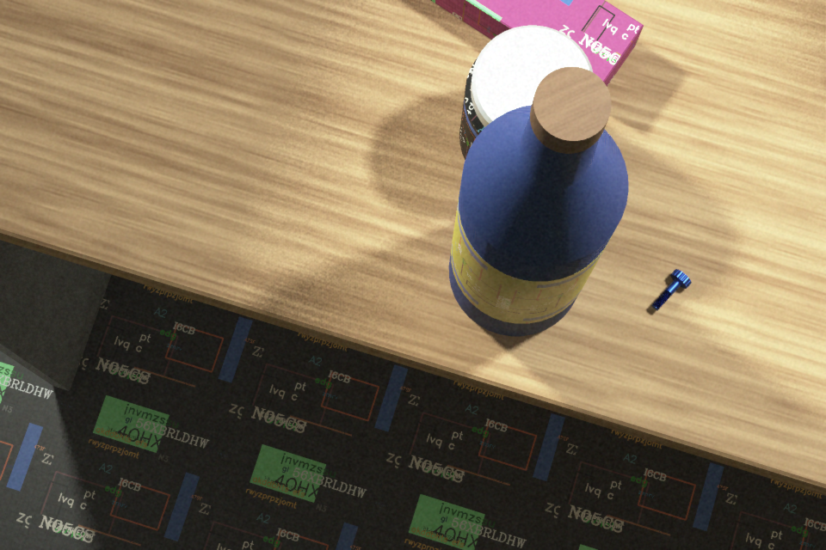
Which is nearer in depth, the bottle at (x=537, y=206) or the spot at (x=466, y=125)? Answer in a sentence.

I'd say the bottle at (x=537, y=206).

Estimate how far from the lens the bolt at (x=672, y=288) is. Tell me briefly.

35.1 inches, roughly.

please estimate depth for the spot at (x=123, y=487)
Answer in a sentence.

The camera is 69.7 inches from the spot at (x=123, y=487).

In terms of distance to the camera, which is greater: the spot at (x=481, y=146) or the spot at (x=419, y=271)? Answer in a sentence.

The spot at (x=419, y=271) is more distant.

